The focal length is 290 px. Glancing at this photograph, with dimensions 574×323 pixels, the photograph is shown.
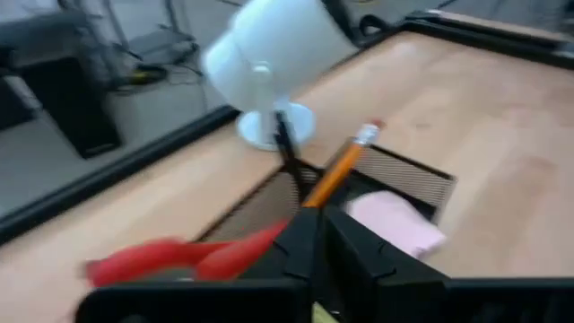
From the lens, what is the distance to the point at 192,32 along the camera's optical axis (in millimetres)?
3184

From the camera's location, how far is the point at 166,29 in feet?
10.08

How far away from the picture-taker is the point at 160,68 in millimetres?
2584

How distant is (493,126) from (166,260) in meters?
0.43

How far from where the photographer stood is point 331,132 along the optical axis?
0.40m

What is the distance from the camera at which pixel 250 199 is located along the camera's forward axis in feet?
1.03

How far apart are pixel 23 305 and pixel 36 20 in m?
2.39

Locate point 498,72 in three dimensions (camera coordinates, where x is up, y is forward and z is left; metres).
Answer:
(0.162, 0.503, -0.366)

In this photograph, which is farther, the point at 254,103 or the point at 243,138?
the point at 243,138

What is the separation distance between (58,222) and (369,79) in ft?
1.56

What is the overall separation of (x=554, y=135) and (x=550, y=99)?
0.335 ft

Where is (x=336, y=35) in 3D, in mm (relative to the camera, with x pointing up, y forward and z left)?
(116, 260, -43)

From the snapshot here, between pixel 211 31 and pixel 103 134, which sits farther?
pixel 211 31

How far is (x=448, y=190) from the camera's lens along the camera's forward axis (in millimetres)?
313

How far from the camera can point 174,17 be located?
2917 mm

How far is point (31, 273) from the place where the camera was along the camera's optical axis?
25.8 cm

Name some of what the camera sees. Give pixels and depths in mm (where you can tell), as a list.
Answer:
- red handles (171,261): 204 mm
- orange pencil (340,169)

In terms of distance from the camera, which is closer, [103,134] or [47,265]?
[47,265]
